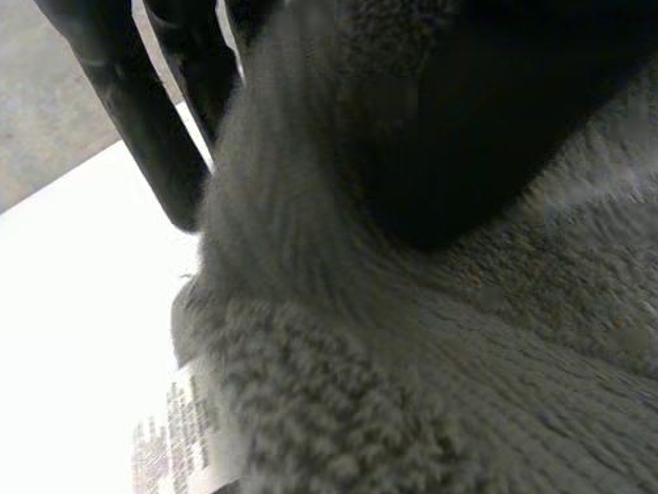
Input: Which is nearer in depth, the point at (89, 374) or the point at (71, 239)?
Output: the point at (89, 374)
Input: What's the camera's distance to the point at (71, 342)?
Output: 11.3 in
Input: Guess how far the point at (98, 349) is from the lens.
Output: 10.8 in
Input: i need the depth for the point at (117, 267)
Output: 12.9 in
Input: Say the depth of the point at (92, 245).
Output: 14.4 in
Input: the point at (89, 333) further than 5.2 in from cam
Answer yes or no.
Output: yes
